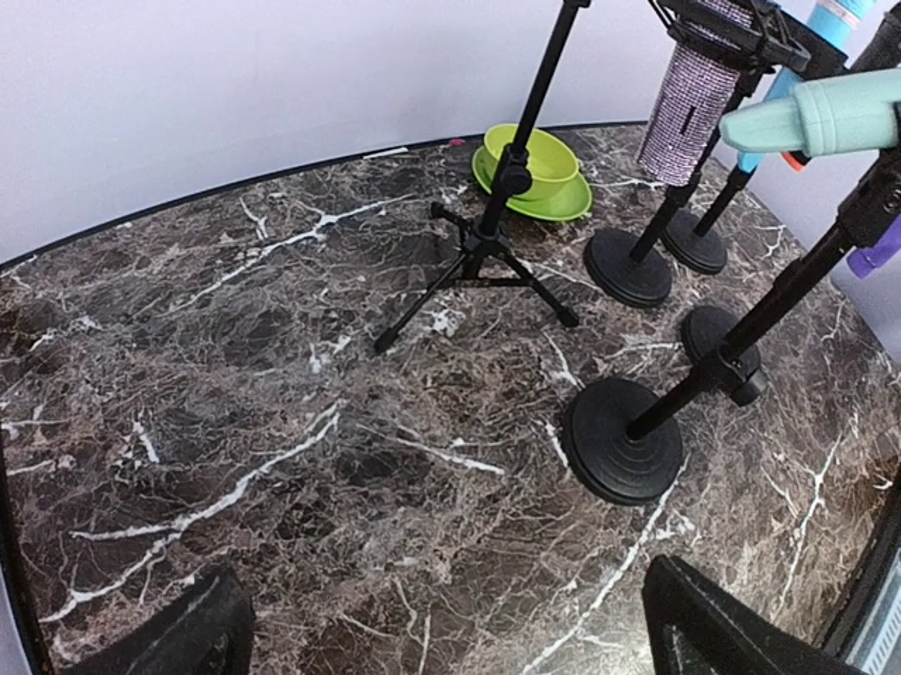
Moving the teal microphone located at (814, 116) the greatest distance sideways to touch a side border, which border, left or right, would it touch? left
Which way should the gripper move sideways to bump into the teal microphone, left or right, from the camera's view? right
